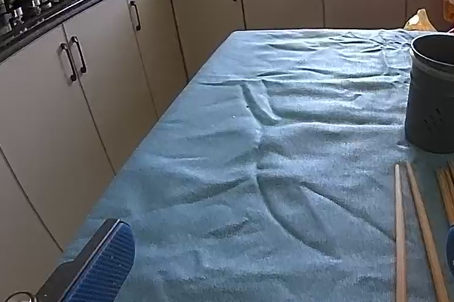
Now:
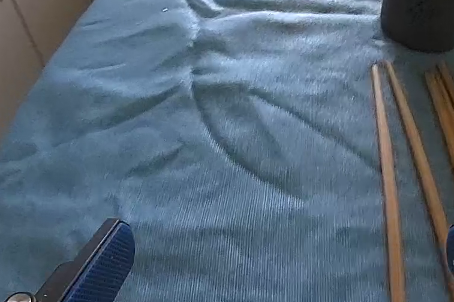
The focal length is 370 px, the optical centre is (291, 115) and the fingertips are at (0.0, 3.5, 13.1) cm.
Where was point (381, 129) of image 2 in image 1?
[398, 211]
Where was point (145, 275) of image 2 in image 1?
out of view
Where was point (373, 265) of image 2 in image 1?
out of view
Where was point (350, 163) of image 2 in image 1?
[373, 235]
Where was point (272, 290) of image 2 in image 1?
out of view
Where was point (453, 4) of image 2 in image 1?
out of view
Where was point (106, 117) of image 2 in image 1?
[189, 195]
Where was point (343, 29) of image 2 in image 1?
[375, 136]
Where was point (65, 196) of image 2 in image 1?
[156, 247]
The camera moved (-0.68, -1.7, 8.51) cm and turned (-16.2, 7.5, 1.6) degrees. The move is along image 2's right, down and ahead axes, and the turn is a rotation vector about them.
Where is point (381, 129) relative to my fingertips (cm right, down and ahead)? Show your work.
Match in image 1: (398, 211)
Lens distortion: too large to triangulate
Estimated depth ≈ 23.2 cm
Right of the camera = (x - centre x) * depth / focal length = (381 - 291) * 23.2 / 370 = 5.6 cm
Down from the camera = (y - centre y) * depth / focal length = (129 - 115) * 23.2 / 370 = 0.9 cm
Offset = (right, down, depth) - fingertips = (5.6, 0.9, 23.2) - (0.0, 3.5, 13.1) = (5.6, -2.6, 10.1) cm
If I closed now, would that point be between the fingertips? no
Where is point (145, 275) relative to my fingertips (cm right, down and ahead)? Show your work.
Match in image 1: out of view, so can't triangulate
Estimated depth ≈ 16.6 cm
Right of the camera ≈ -7.5 cm
Down from the camera ≈ 8.2 cm
Offset = (right, down, depth) - fingertips = (-7.5, 8.2, 16.6) - (0.0, 3.5, 13.1) = (-7.5, 4.7, 3.5) cm
If I closed now, would that point be between the fingertips? no
